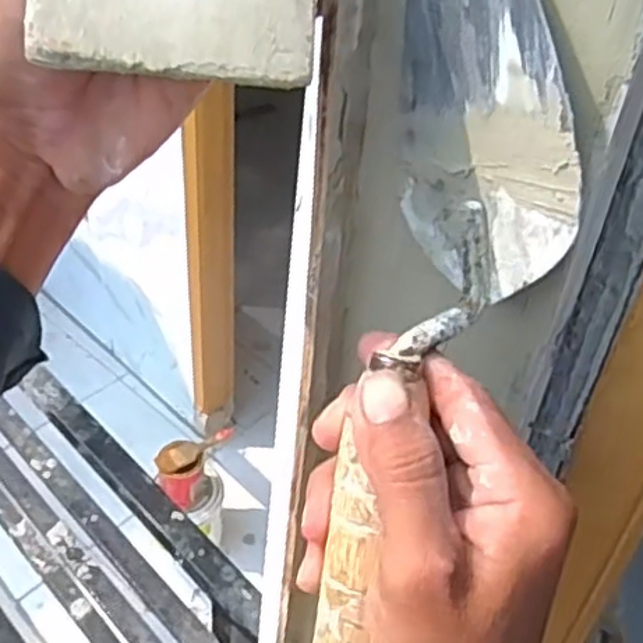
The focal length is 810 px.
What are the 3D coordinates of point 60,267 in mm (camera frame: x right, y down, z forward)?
(-761, -160, 2350)

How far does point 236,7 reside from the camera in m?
0.24

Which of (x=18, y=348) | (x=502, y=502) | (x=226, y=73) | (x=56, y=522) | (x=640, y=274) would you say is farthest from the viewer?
(x=56, y=522)

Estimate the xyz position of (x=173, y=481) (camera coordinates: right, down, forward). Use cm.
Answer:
(-32.9, 35.6, 182.4)

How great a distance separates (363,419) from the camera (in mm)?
275

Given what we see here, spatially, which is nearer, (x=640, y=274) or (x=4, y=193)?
(x=4, y=193)

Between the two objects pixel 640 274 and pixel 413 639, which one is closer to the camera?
pixel 413 639

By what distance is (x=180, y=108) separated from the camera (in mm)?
290

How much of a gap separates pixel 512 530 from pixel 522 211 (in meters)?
0.11

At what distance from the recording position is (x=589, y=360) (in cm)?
39.3

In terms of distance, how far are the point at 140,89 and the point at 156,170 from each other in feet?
5.43

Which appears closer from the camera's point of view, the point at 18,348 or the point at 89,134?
the point at 89,134

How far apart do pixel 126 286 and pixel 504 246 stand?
2025 millimetres

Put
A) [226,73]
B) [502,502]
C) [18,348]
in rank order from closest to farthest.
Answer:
[226,73], [502,502], [18,348]

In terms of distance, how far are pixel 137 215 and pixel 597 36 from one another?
5.941 ft

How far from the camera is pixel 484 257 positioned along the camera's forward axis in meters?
0.30

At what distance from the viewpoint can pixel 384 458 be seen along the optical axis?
0.27 meters

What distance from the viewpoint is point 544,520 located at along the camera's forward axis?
10.35 inches

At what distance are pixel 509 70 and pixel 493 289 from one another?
8.2cm

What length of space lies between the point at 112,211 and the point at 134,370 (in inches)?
22.81

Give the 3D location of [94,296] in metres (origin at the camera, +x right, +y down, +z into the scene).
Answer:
(-0.661, -0.074, 2.347)

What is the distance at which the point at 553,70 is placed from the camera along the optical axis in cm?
25.7

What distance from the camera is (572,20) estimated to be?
0.26 meters
